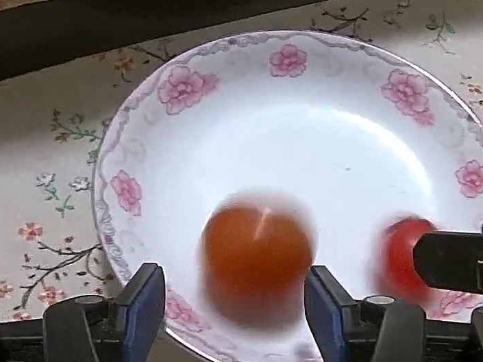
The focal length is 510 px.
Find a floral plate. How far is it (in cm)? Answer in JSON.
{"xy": [309, 56], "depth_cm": 26.9}
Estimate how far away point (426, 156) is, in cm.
24.6
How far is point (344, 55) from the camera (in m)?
0.267
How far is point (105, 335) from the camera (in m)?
0.108
